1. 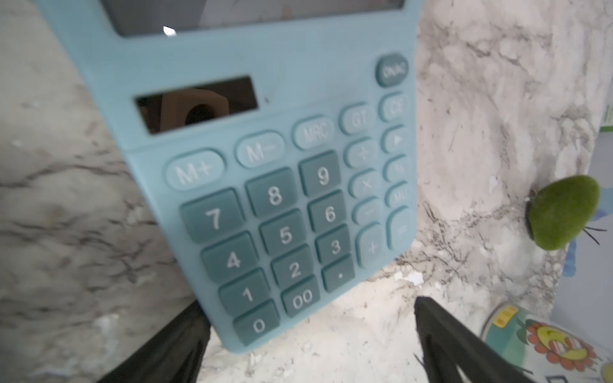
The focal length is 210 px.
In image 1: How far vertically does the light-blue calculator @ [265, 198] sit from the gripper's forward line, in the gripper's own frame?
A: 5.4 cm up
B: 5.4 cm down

A

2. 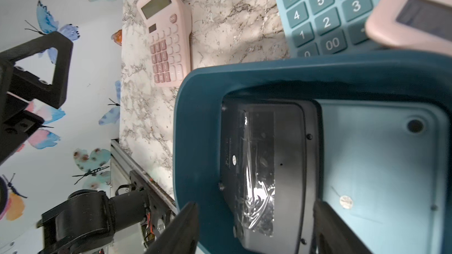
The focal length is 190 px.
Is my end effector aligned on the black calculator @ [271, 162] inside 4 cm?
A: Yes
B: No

A

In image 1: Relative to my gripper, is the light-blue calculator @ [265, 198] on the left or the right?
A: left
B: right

A

